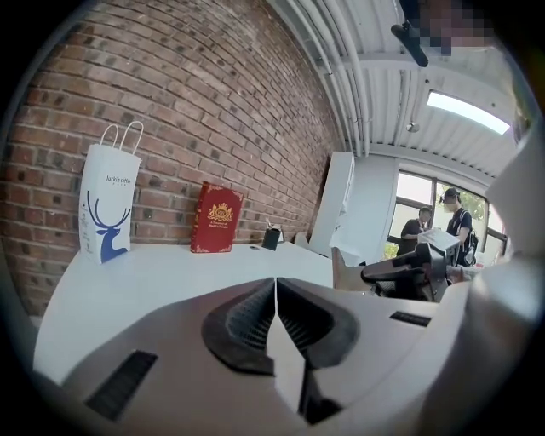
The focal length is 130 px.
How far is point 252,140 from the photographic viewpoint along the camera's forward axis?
2.006ft

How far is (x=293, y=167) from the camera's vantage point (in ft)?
3.147

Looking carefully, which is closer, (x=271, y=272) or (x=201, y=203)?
(x=201, y=203)

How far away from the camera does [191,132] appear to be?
38.6 centimetres

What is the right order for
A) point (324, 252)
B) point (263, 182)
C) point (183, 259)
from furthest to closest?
point (324, 252), point (263, 182), point (183, 259)

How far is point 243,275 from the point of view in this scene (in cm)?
40.9

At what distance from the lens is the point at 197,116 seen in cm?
37.9

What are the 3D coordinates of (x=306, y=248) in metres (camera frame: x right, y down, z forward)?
(0.388, 0.354, 1.389)

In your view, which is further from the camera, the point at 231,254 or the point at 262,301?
the point at 231,254

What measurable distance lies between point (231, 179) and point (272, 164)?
316 mm

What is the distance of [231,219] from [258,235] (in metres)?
0.343

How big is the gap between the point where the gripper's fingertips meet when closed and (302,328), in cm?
4.7

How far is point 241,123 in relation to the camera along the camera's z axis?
0.530 meters

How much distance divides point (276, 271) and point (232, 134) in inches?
25.12

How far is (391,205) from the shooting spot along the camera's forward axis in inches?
74.52

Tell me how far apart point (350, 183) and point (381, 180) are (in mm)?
1186

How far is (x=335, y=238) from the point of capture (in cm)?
188.5

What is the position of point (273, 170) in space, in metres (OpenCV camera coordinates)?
(0.009, -0.295, 0.795)

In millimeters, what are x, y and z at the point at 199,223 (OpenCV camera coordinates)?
(-263, 25, 430)

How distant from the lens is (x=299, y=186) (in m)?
1.098

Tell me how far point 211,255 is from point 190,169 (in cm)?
34.6

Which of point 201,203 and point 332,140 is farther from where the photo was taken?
point 332,140

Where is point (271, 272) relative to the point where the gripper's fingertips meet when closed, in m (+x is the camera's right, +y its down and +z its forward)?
(-0.012, 0.167, 0.377)

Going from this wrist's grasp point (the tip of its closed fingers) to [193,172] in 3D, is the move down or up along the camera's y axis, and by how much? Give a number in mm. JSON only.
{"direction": "up", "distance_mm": 227}

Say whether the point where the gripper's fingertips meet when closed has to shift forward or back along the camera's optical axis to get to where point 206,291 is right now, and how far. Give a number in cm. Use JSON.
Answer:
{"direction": "forward", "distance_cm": 16.7}

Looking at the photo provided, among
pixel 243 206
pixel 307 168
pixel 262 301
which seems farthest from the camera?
pixel 307 168

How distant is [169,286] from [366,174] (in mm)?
3039
